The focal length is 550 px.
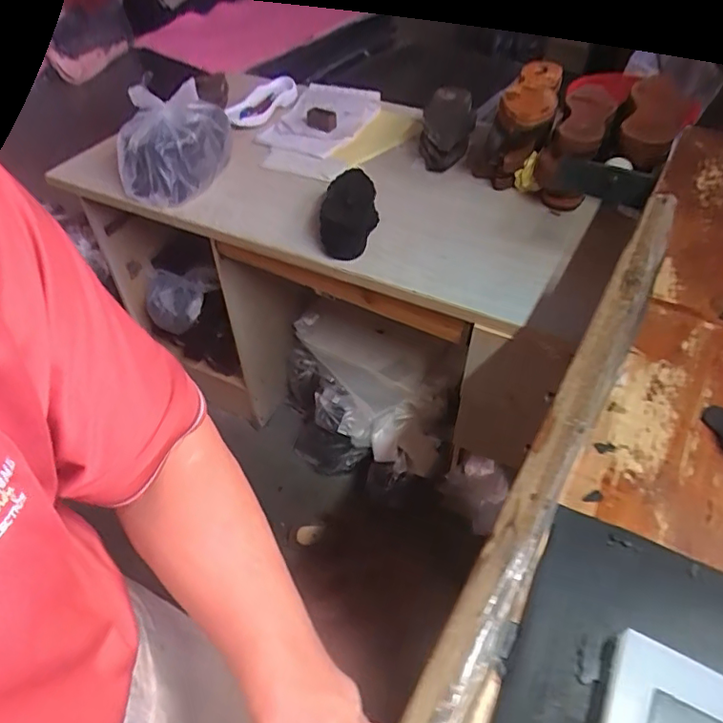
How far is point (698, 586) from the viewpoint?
0.383 m

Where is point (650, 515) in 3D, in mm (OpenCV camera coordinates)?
(225, 120, 426)

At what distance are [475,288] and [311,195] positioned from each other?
0.397 meters

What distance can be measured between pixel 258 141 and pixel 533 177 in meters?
0.657

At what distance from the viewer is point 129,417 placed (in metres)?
0.318

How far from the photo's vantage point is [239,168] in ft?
4.101

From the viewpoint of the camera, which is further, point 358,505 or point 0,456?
point 358,505

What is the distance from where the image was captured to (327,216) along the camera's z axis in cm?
98.1

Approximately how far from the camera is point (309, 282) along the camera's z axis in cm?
107.7

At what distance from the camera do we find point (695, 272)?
63.2cm

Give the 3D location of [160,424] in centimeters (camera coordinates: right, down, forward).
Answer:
(-12.7, 4.0, 34.5)

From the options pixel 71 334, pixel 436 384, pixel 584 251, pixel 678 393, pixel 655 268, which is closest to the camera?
pixel 71 334

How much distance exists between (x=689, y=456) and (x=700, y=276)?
26.6 centimetres

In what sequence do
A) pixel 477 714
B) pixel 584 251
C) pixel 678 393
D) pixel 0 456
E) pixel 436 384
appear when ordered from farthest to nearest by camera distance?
1. pixel 436 384
2. pixel 584 251
3. pixel 678 393
4. pixel 477 714
5. pixel 0 456

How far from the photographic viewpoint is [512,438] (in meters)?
1.048

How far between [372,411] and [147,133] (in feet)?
2.504

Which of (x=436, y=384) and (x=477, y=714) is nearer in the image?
(x=477, y=714)

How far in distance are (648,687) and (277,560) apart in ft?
0.773

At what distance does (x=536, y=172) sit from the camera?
1142 mm

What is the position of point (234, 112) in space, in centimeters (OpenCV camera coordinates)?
(-31.4, -61.5, 134.9)

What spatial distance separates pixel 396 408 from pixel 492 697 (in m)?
0.965

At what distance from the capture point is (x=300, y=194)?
3.694ft

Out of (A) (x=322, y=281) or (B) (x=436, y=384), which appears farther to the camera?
(B) (x=436, y=384)
